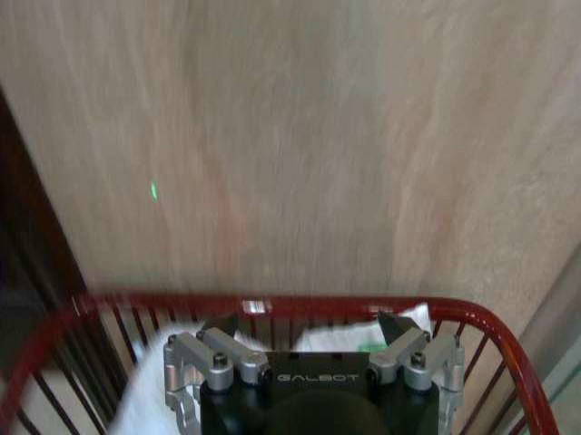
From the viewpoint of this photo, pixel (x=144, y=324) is 29.2 centimeters away.
